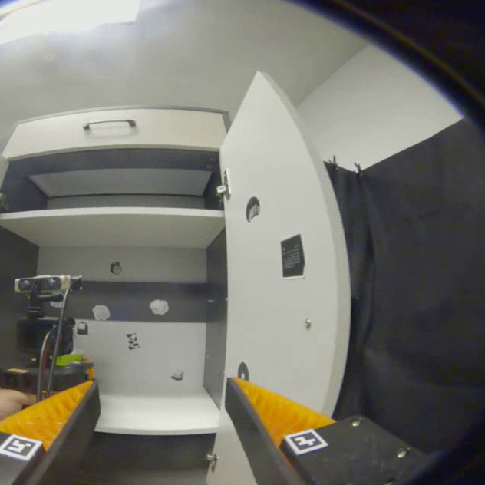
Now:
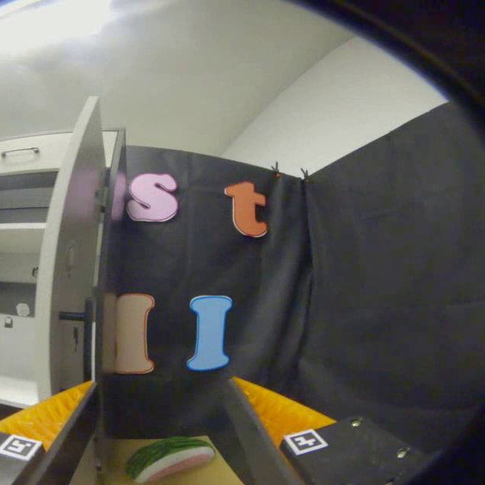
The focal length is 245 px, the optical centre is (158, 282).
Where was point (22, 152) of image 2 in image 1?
[112, 124]
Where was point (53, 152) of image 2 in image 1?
[156, 125]
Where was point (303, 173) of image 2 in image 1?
[357, 168]
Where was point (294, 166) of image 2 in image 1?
[347, 160]
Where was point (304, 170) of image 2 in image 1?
[357, 165]
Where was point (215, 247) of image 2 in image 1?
hidden
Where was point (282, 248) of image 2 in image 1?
[349, 242]
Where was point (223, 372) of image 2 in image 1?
hidden
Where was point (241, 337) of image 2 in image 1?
hidden
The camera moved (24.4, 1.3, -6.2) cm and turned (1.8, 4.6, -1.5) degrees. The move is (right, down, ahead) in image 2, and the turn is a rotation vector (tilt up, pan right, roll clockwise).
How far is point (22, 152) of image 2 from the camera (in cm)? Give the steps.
Match in image 1: (112, 124)
Lens distortion: too large to triangulate
Estimated depth ~ 51.7 cm
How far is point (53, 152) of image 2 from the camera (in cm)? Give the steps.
Match in image 1: (156, 125)
Lens distortion: too large to triangulate
Estimated depth ~ 52.8 cm
